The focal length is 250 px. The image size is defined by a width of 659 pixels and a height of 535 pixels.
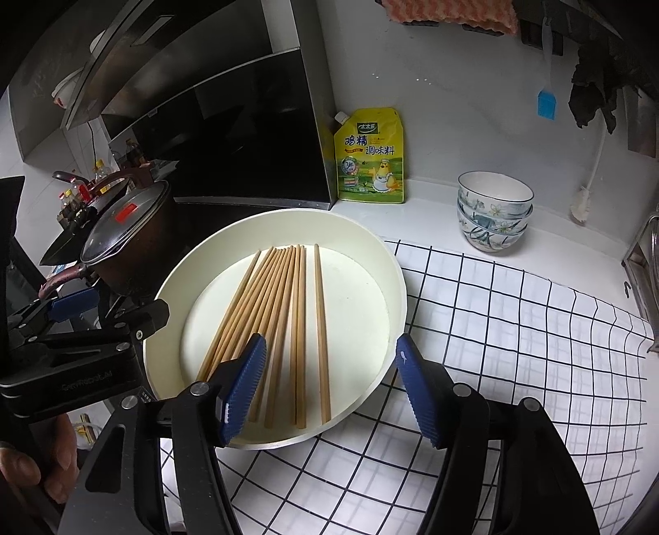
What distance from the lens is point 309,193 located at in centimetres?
45.8

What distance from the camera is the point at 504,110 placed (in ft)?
0.84

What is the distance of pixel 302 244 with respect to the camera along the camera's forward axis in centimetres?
36.0

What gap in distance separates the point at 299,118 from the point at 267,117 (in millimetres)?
63

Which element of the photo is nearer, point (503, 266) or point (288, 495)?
point (288, 495)

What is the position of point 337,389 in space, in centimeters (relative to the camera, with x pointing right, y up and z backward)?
(0.7, -10.4, -22.7)

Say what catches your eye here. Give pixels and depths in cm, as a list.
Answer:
- yellow seasoning pouch [371,157]: 40.8 cm
- black-and-white checked cloth [494,329]: 25.6 cm

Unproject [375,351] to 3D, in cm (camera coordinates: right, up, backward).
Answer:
(4.5, -7.1, -24.6)

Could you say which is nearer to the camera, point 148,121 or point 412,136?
point 412,136

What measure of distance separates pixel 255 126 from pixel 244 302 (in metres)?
0.31

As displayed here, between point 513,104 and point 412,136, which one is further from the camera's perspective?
point 412,136

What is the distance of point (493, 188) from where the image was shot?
31.8cm

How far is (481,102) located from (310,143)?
0.958 feet

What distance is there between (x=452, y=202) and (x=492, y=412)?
0.43 metres

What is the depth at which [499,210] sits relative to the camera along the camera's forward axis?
25.9 centimetres

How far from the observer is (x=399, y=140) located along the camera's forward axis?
372 millimetres

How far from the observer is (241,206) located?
528 mm

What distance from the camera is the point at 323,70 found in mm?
310
